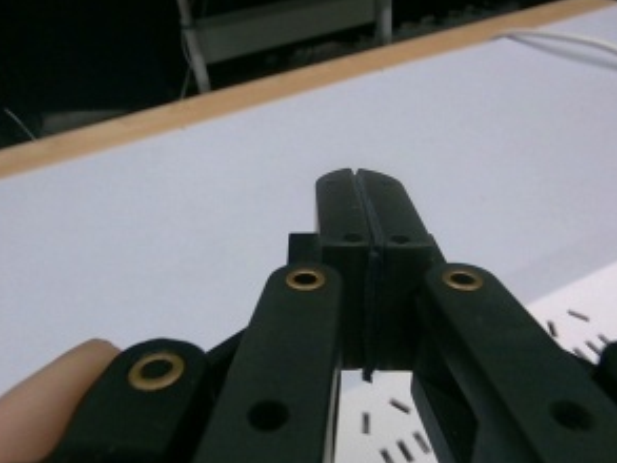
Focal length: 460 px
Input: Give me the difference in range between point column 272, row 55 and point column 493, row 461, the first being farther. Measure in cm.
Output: 222.2 centimeters
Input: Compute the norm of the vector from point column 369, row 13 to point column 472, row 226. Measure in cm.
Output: 183.6 centimeters
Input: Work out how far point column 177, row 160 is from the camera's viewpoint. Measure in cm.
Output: 37.2 centimeters
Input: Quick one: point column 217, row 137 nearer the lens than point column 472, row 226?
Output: nope
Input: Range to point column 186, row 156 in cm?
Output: 37.4 centimeters
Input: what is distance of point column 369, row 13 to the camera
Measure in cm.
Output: 186.9 centimeters
